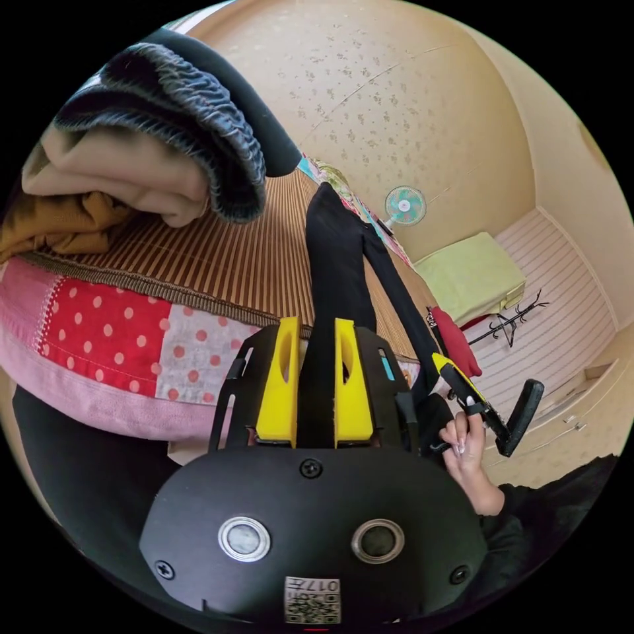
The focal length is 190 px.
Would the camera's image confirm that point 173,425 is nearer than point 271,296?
Yes

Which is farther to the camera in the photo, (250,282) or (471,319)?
(471,319)

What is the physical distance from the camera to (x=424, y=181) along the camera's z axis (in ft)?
4.631

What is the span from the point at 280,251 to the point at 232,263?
9.6 cm

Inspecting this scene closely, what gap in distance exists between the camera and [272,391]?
0.245ft

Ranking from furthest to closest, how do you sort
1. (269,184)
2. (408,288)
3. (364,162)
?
(364,162), (408,288), (269,184)

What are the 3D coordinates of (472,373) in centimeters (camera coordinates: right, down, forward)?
(76.9, 25.5, 73.5)

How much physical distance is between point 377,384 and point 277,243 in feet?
0.849

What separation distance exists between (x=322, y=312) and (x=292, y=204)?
329 millimetres

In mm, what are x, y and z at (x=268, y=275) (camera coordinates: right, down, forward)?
(-63, -59, 218)

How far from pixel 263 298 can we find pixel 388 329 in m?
0.325

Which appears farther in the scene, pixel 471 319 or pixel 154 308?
pixel 471 319

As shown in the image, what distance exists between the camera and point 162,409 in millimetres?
104

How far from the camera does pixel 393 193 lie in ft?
4.560

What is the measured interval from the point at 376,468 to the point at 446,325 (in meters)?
1.002

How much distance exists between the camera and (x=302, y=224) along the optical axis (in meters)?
0.378

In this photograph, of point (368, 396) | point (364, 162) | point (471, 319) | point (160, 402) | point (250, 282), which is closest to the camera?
point (368, 396)

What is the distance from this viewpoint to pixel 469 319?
1.957m

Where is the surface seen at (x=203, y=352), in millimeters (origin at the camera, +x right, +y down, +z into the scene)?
(-97, 25, 136)

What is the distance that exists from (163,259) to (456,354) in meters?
1.042

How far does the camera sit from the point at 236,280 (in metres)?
0.178

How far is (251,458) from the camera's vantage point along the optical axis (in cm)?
4.7

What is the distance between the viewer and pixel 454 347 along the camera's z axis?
77.2cm
